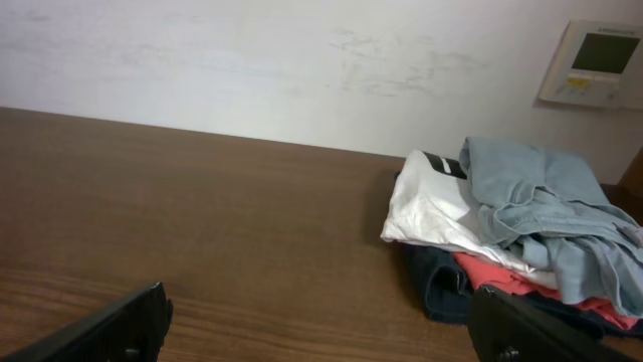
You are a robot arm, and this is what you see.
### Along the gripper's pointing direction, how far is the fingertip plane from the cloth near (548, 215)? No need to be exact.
Around 18 cm forward.

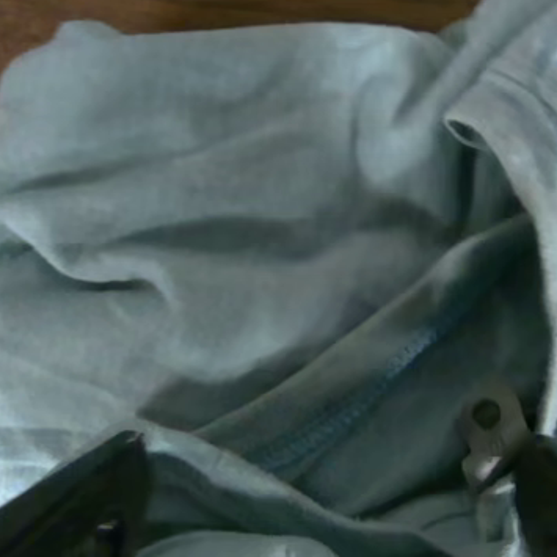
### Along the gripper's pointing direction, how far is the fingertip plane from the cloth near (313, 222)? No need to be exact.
Around 4 cm forward.

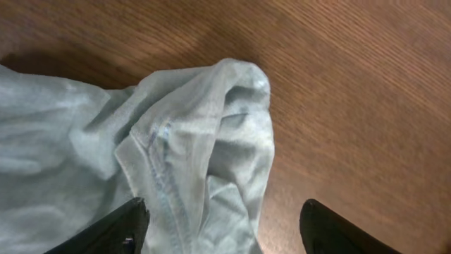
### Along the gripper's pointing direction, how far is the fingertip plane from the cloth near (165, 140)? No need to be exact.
Around 4 cm forward.

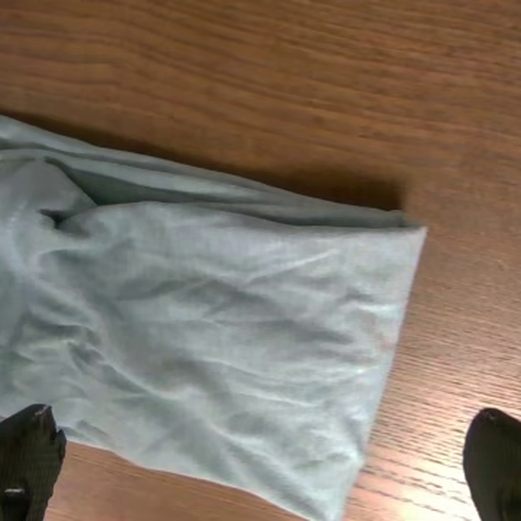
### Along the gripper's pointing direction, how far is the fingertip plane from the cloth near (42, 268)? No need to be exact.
Around 11 cm forward.

